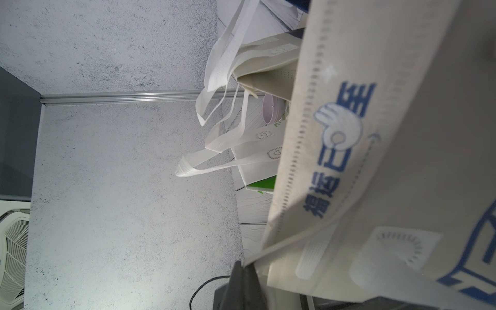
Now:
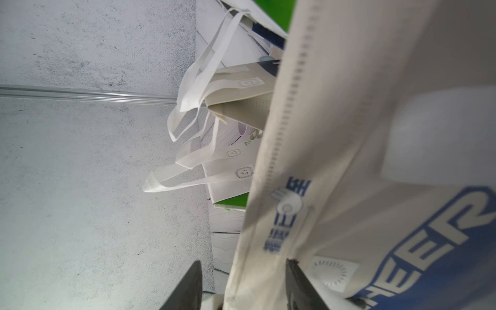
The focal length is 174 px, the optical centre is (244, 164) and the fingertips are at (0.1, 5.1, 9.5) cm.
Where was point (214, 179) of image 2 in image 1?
[244, 161]
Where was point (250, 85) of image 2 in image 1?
[282, 51]
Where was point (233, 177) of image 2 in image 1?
[264, 158]
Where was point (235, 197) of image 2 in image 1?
[268, 178]
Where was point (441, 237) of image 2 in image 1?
out of view
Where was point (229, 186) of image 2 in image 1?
[261, 167]
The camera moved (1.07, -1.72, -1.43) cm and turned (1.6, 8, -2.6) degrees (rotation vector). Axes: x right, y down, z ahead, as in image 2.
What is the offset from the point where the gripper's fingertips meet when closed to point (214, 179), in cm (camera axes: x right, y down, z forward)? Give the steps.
In image 1: (244, 161)
Lens distortion: small, but non-square pixels can throw off triangulation
Estimated depth: about 23.6 cm
Right of the camera: about -4.2 cm
Down from the camera: about 1.9 cm
From the fingertips = (right, down, depth) - fingertips = (-4.2, 1.9, 23.6) - (0.1, 5.1, 9.5) = (-4.3, -3.2, 14.1) cm
Between the fingers? no
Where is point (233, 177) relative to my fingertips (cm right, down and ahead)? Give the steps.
In image 1: (264, 158)
Lens distortion: small, but non-square pixels can throw off triangulation
Estimated depth: about 24.3 cm
Right of the camera: about -1.7 cm
Down from the camera: about 1.7 cm
From the fingertips = (right, down, depth) - fingertips = (-1.7, 1.7, 24.3) - (0.1, 5.1, 9.5) = (-1.8, -3.4, 14.8) cm
Between the fingers? no
